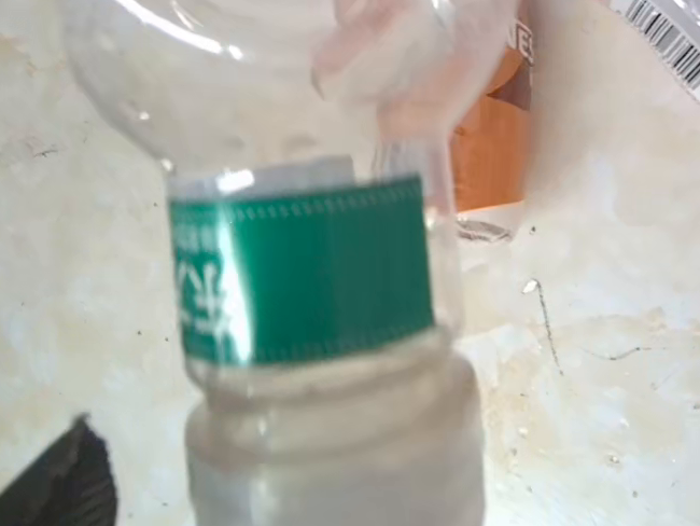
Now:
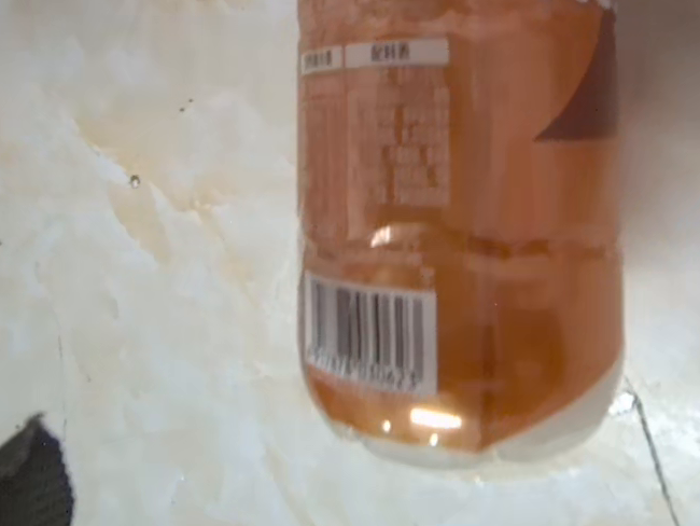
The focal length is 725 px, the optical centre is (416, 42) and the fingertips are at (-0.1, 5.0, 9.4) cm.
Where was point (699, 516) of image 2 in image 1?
[567, 349]
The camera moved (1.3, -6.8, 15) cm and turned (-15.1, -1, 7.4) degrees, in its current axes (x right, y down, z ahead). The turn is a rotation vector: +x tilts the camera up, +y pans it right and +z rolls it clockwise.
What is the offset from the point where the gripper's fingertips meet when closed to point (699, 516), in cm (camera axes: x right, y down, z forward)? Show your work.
In image 1: (567, 349)
Lens distortion: small
Corrected for the turn = (567, 349) rotated by (15.1, 1, -7.4) degrees = (594, 122)
Shift in y = 122 - 516 = -394 px
Pixels from centre = 122 - 42 = 80 px
Depth = (focal length × move down - pixels from centre × move ahead) / shift = (725 × (-6.8) - 80 × 15) / (-394) = (-4930 - 1200) / (-394) = -6130 / (-394) = 15.6 cm
Right of the camera ≈ 6.1 cm
Down from the camera ≈ 9.6 cm
From the fingertips = (right, down, depth) - fingertips = (6.1, 9.6, 15.6) - (-0.1, 5.0, 9.4) = (6.2, 4.6, 6.2) cm
Between the fingers? no
